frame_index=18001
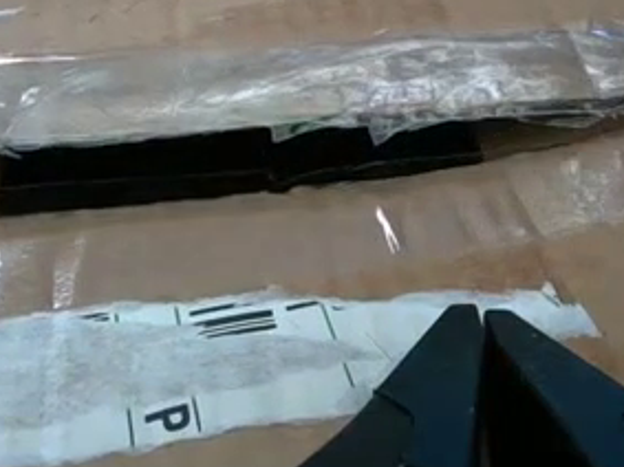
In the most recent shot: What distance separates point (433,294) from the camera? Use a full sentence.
The depth at point (433,294) is 0.130 m.
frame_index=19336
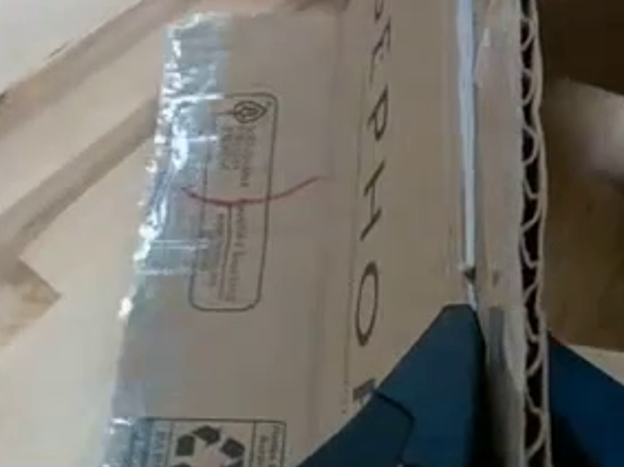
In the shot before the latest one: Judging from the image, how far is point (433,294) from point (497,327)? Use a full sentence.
The actual distance between point (433,294) and point (497,327) is close to 0.037 m.
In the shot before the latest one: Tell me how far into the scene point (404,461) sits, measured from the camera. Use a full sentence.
The range from the camera to point (404,461) is 0.061 m.
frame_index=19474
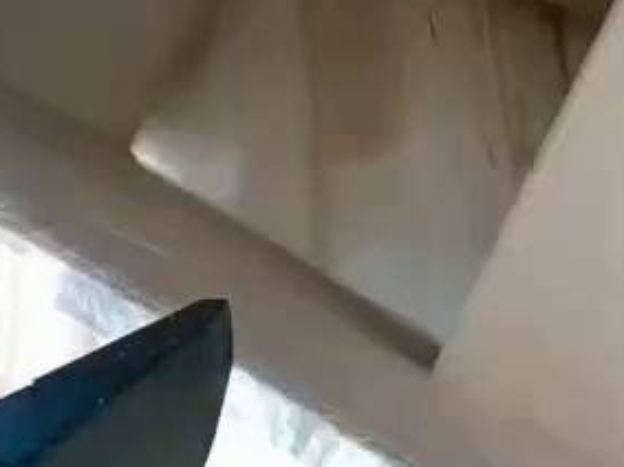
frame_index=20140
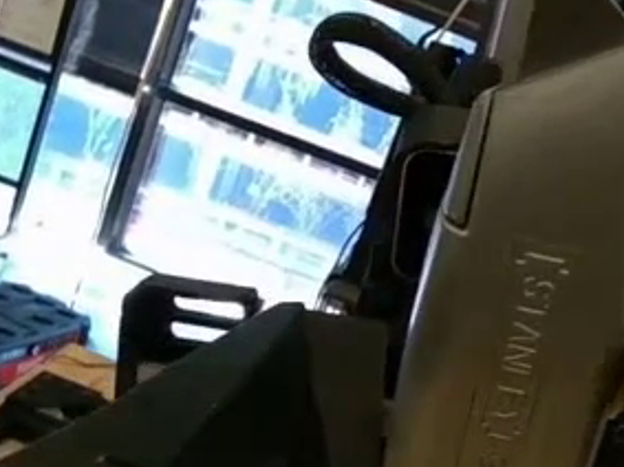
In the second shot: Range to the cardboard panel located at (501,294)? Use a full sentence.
The estimated depth of the cardboard panel located at (501,294) from the camera is 0.087 m.
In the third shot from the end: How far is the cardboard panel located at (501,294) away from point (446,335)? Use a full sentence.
The direct distance between the cardboard panel located at (501,294) and point (446,335) works out to 0.009 m.
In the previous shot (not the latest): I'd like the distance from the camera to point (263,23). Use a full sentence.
Judging by eye, point (263,23) is 0.376 m from the camera.
